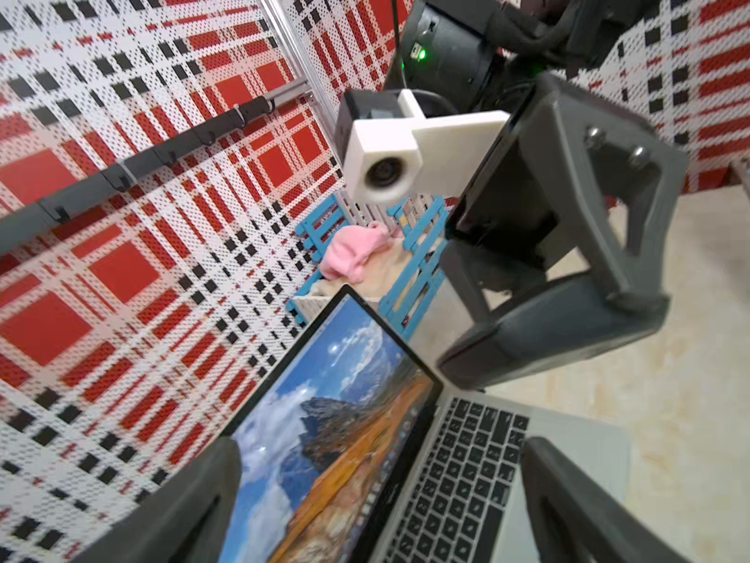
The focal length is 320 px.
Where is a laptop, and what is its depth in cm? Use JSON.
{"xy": [381, 456], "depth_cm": 38.3}
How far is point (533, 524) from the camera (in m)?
0.09
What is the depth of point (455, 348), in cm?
12.2
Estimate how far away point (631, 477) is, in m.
0.29
